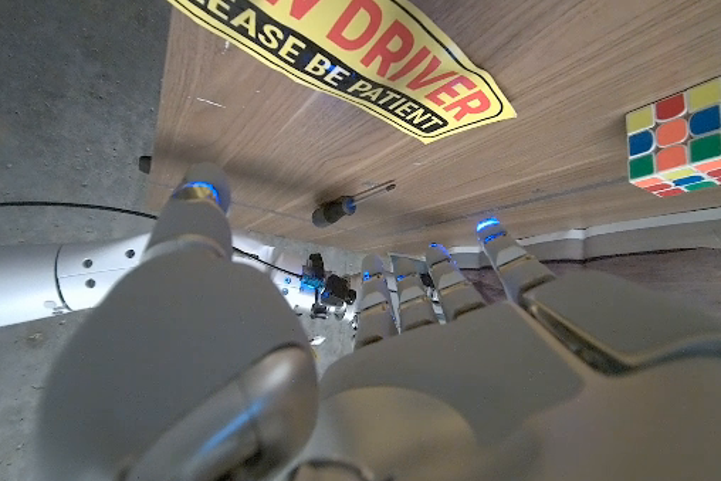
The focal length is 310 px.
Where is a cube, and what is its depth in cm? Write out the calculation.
Position in the image: (690, 142)
Endpoints: (675, 93), (696, 189)
Span in pixels = √((696 − 675)² + (189 − 93)²) = 98 px
Actual span ≈ 7.1 cm
Depth = focal length × actual span / span in pixels = 310 × 7.1 / 98 = 22.5 cm
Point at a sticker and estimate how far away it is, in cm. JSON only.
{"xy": [332, 29], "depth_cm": 20.2}
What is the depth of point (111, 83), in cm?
69.1
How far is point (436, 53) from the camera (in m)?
0.21
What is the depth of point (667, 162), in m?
0.24
